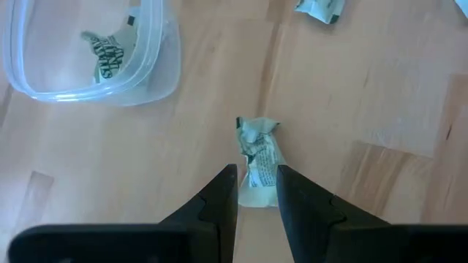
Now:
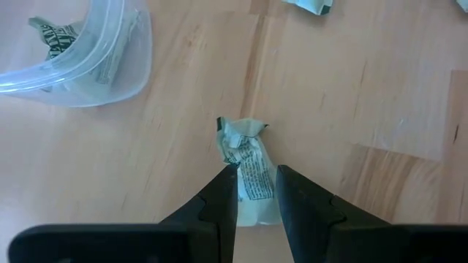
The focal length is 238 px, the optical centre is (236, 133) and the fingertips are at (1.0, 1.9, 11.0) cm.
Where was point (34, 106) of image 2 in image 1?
[84, 106]
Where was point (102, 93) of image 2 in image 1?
[140, 94]
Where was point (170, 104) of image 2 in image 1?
[197, 103]
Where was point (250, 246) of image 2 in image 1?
[261, 228]
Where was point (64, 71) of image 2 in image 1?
[117, 85]
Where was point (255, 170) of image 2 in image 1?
[268, 161]
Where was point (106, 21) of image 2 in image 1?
[149, 38]
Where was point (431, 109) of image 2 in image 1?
[427, 111]
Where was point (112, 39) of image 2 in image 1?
[154, 53]
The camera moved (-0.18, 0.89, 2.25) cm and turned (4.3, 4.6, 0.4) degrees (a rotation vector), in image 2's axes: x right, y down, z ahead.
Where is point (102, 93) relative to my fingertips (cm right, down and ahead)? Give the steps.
In image 1: (140, 94)
Lens distortion: small
With the camera's turn undone = (140, 94) rotated by (-4.3, -4.6, -0.4) degrees = (118, 112)
Shift in y = 112 - 93 = 19 px
Pixels from centre = 112 - 133 = -21 px
Depth = (focal length * move down - pixels from centre * move ahead) / shift = (238 * 0.89 - (-21) * 2.25) / 19 = (211.82 - (-47.25)) / 19 = 259.07 / 19 = 13.6 cm
Right of the camera = (x - centre x) * depth / focal length = (102 - 236) * 13.6 / 238 = -7.7 cm
Down from the camera = (y - centre y) * depth / focal length = (93 - 133) * 13.6 / 238 = -2.3 cm
From the fingertips = (right, down, depth) - fingertips = (-7.7, -2.3, 13.6) - (1.0, 1.9, 11.0) = (-8.7, -4.2, 2.6) cm
Would the fingertips close on that exact spot? no
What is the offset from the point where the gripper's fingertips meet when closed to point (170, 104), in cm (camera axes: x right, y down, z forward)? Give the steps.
In image 1: (197, 103)
Lens distortion: small
With the camera's turn undone = (197, 103) rotated by (-4.3, -4.6, -0.4) degrees = (177, 121)
Shift in y = 121 - 104 = 17 px
Pixels from centre = 121 - 133 = -12 px
Depth = (focal length * move down - pixels from centre * move ahead) / shift = (238 * 0.89 - (-12) * 2.25) / 17 = (211.82 - (-27)) / 17 = 238.82 / 17 = 14.0 cm
Right of the camera = (x - centre x) * depth / focal length = (170 - 236) * 14.0 / 238 = -3.9 cm
Down from the camera = (y - centre y) * depth / focal length = (104 - 133) * 14.0 / 238 = -1.7 cm
From the fingertips = (right, down, depth) - fingertips = (-3.9, -1.7, 14.0) - (1.0, 1.9, 11.0) = (-4.9, -3.6, 3.0) cm
Would the fingertips close on that exact spot? no
